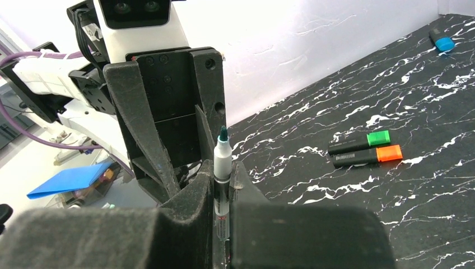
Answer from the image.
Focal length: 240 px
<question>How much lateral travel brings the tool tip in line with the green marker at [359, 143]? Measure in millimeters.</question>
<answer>right: 231 mm</answer>
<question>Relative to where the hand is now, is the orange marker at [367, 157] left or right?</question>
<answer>right</answer>
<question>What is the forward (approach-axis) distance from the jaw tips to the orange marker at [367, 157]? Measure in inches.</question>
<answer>6.0 in</answer>
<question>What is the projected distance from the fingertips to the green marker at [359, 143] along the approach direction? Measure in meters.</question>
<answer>0.188 m</answer>
